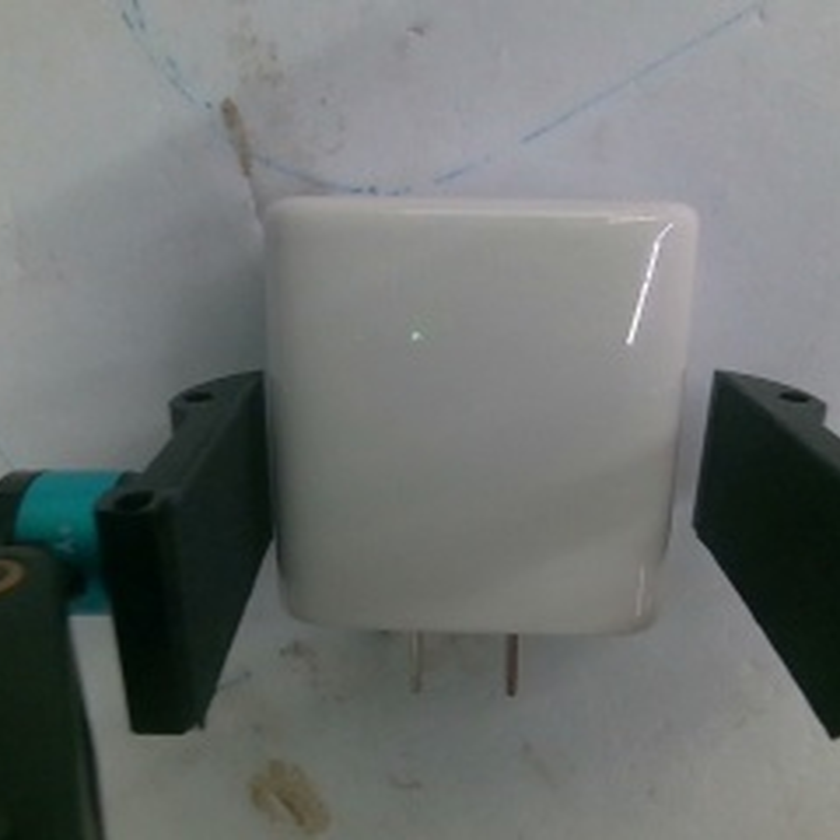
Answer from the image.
The white charger at pixel (477, 323) width?
About 4.1 centimetres, judging by the image.
How far is the white charger at pixel (477, 323) from me, looking through this camera?
Roughly 7.4 centimetres from the viewpoint.
